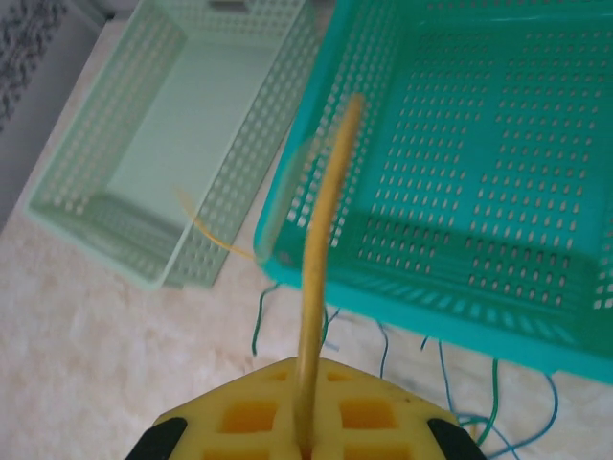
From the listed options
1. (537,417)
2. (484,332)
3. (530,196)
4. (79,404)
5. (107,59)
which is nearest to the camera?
(484,332)

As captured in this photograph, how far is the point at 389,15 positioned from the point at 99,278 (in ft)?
1.486

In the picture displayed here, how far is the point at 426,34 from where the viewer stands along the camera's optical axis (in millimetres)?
395

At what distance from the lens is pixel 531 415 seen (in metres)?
0.272

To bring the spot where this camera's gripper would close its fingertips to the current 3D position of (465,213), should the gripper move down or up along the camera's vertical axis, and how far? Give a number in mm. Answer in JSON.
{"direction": "up", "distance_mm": 53}

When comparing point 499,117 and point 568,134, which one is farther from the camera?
point 499,117

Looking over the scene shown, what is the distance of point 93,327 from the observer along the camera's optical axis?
457 millimetres

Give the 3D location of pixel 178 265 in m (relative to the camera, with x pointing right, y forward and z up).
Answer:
(-0.117, 0.345, -0.029)

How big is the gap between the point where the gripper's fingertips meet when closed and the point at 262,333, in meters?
0.287

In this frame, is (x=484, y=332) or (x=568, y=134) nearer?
(x=484, y=332)

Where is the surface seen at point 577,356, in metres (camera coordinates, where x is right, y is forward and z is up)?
(0.136, 0.188, -0.062)

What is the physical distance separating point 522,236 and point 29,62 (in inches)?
30.50

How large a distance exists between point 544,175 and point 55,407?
573 mm

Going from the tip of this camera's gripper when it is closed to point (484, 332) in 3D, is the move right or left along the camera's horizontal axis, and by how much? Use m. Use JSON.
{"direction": "right", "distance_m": 0.097}

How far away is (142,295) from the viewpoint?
0.443 metres

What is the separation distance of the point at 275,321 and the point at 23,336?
1.232 ft

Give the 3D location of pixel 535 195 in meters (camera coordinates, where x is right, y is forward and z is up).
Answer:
(0.190, 0.310, 0.032)

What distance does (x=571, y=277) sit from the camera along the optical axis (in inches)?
11.18

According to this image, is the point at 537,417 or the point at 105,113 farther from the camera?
the point at 105,113

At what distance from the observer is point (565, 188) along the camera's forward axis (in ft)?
1.004

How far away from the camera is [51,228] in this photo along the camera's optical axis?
41.3 centimetres

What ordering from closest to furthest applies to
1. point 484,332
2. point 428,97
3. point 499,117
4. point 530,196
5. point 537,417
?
point 484,332
point 537,417
point 530,196
point 499,117
point 428,97

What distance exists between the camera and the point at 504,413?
27.8 cm

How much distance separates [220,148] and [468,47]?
0.293 meters

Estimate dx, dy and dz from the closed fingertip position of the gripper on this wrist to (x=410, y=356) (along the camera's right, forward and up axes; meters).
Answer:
(0.086, 0.221, -0.067)

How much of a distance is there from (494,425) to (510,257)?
0.424ft

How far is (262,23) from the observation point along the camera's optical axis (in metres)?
0.446
